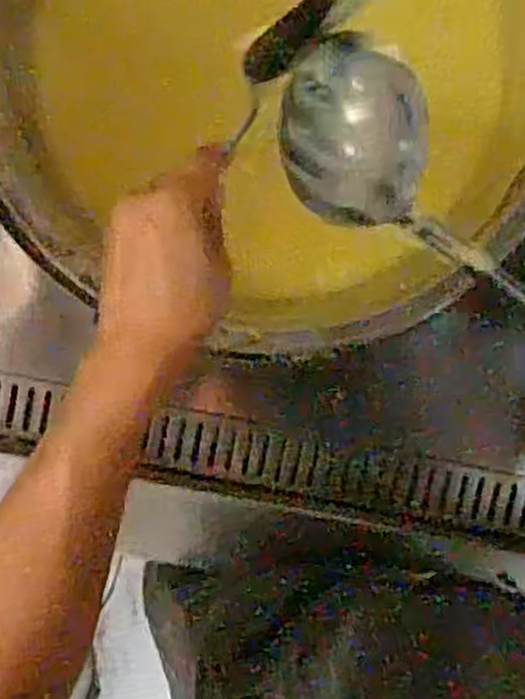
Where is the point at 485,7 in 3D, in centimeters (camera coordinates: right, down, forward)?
(20.0, -30.9, 72.6)

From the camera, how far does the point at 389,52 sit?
416 millimetres

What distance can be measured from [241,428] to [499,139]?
0.366 meters

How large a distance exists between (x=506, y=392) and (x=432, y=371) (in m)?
0.065

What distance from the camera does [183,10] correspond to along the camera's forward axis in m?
0.755

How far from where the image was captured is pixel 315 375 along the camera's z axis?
2.247 ft

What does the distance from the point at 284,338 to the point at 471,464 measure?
20.2cm

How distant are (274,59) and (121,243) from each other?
13.3cm

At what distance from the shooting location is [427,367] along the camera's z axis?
697mm

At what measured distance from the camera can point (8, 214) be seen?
61.7 centimetres

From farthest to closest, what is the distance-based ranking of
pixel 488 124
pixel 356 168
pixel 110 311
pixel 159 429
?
pixel 488 124 > pixel 159 429 > pixel 356 168 > pixel 110 311

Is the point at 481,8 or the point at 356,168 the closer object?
the point at 356,168

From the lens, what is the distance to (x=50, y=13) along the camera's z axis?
0.700 meters

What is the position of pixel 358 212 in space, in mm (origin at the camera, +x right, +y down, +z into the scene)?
(54, -78, 449)

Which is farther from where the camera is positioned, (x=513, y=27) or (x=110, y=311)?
(x=513, y=27)

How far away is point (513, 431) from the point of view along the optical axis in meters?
0.688

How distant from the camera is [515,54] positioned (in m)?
0.727

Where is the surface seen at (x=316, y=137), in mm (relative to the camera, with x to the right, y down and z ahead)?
(30, -120, 446)

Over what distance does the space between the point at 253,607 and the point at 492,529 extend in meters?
0.301

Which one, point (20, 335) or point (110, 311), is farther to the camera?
point (20, 335)

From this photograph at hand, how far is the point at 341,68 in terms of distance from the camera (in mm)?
427

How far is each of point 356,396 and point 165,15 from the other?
0.409 metres

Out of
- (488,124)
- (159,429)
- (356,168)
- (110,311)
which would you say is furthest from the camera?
(488,124)
